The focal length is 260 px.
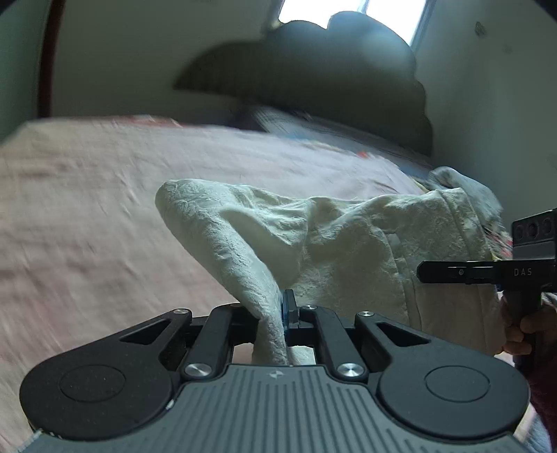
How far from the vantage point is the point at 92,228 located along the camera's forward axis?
255 mm

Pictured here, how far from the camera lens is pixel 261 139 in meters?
0.682

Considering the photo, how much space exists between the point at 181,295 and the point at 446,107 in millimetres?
2539

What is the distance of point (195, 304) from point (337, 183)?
1.526ft

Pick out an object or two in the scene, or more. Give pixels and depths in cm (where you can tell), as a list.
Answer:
- pink bed (86, 215): 26.6 cm
- cream pants (331, 244)

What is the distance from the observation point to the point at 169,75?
1068 millimetres

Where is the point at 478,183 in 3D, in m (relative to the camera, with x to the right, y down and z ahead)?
(1.011, -0.252, 0.986)

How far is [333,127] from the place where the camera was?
1.467 m

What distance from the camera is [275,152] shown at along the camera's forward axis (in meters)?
0.627

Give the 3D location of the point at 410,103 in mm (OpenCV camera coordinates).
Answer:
(1033, -999, 1619)

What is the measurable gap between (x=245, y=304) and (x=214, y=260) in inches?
0.96

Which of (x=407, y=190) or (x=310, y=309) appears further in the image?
(x=407, y=190)

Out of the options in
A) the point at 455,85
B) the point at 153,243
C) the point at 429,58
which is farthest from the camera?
the point at 455,85

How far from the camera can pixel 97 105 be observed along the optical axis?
100.4 centimetres

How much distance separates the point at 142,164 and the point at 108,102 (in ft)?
3.494

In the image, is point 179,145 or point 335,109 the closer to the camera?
point 179,145

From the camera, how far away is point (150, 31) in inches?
34.32

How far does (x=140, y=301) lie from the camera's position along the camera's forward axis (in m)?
0.216
